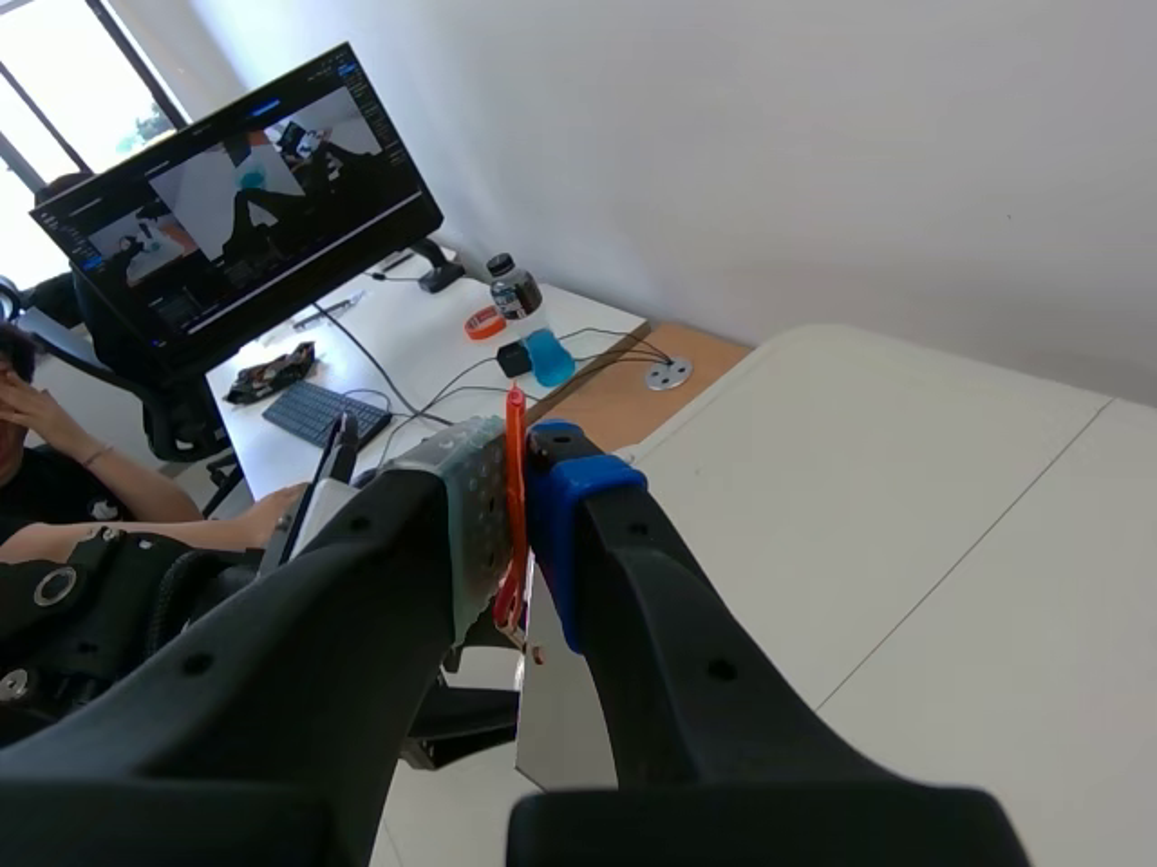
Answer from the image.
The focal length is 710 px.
Q1. If fog creeps into the image from the bottom edge, which of the blue solution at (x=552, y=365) or the monitor is swallowed first?
A1. The blue solution.

Q2. Which direction, left or right as seen by the camera, moves the blue solution horizontally farther from the monitor?
A2. Right.

Q3. If the wrist camera were aimed at the monitor, which way should it pan to aim at the bottle at (x=516, y=293), right or left?
A3. Right.

